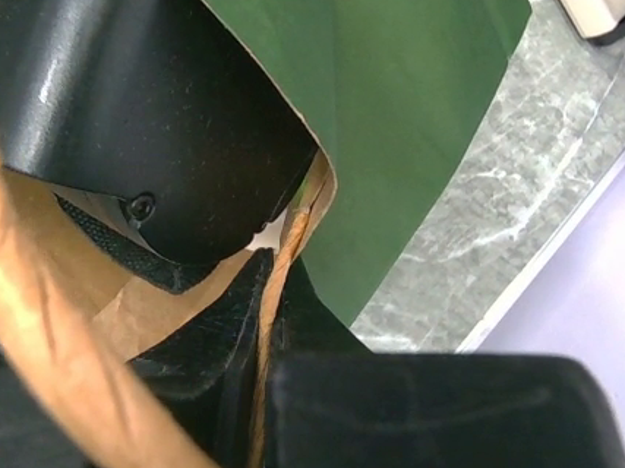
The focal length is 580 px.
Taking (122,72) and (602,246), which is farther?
(602,246)

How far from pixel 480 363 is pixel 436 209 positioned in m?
0.439

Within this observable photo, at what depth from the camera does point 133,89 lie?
0.082m

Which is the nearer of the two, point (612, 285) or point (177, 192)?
point (177, 192)

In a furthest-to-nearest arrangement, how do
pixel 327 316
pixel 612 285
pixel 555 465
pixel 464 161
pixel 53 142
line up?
1. pixel 612 285
2. pixel 464 161
3. pixel 327 316
4. pixel 53 142
5. pixel 555 465

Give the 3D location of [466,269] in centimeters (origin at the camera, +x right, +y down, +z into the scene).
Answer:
(12.7, 2.9, 48.6)

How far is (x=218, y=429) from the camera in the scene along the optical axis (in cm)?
5.5

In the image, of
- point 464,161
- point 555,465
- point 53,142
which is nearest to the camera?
point 555,465

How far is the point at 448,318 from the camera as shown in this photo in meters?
0.492

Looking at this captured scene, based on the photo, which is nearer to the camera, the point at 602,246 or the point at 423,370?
the point at 423,370

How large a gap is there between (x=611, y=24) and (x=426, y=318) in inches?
10.73

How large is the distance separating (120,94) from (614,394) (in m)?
0.459

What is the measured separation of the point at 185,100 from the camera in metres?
0.089

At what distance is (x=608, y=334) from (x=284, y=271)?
1.410ft

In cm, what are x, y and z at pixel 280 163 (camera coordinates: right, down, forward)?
(-0.6, -1.4, 11.5)

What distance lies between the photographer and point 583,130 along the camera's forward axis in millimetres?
486

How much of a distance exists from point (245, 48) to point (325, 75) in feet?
0.060

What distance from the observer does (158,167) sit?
0.089 meters

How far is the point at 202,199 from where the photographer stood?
0.332ft

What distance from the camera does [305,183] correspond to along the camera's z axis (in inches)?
4.92

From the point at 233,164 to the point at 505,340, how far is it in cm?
46.6

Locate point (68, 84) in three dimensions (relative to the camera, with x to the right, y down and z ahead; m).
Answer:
(-0.032, -0.020, 0.074)

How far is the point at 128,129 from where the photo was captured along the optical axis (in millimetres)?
82
